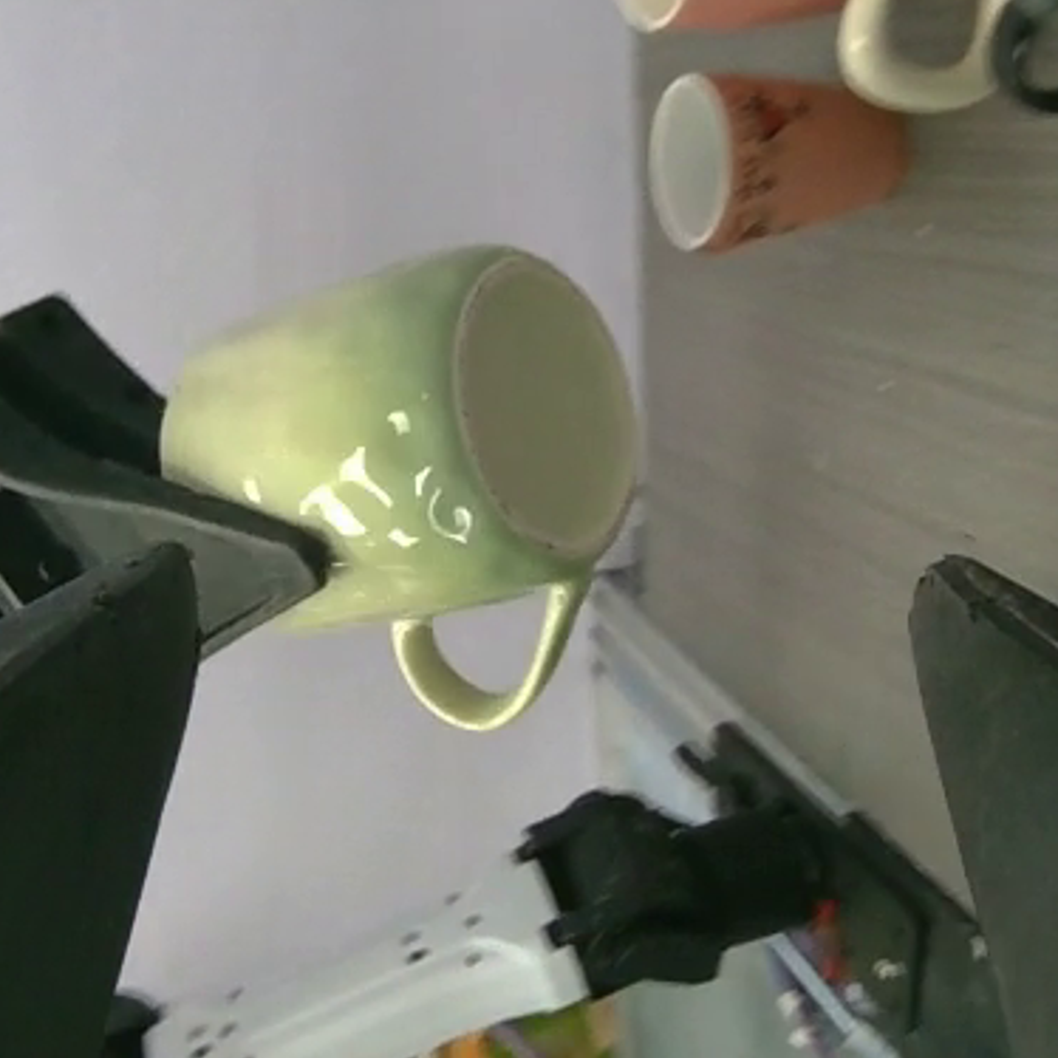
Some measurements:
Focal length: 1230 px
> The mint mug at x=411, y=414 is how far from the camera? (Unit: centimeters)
Depth: 25.5 cm.
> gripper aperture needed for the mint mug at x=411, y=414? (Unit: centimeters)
Looks like 10.2 cm.
